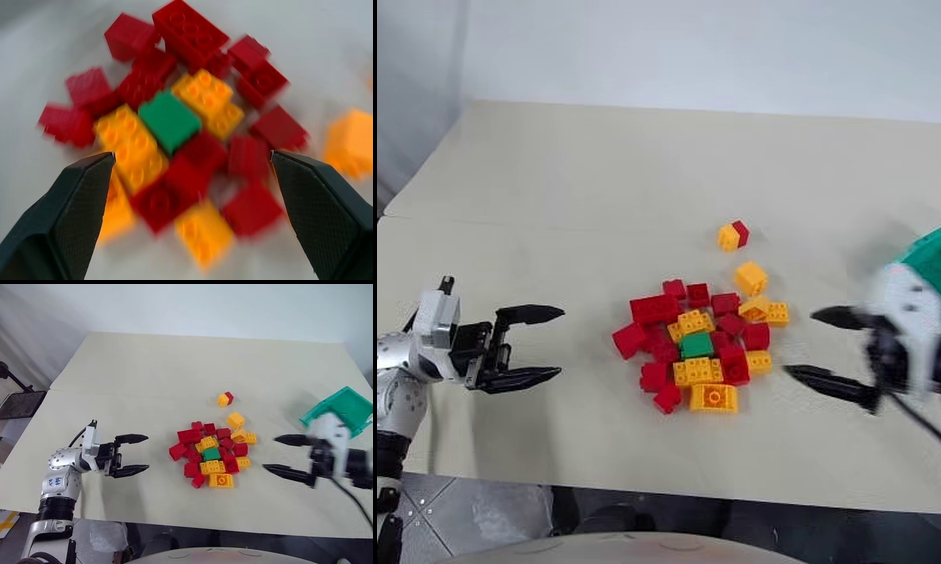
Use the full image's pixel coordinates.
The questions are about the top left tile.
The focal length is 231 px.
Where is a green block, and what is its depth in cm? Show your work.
Position in the image: (170, 121)
Edge pixels: (152, 134), (185, 104)
Span in pixels = √((185 − 152)² + (134 − 104)²) = 45 px
Actual span ≈ 3.2 cm
Depth = focal length × actual span ÷ span in pixels = 231 × 3.2 ÷ 45 = 16.4 cm
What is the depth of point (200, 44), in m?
0.178
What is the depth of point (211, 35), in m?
0.180
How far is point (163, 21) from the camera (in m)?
0.182
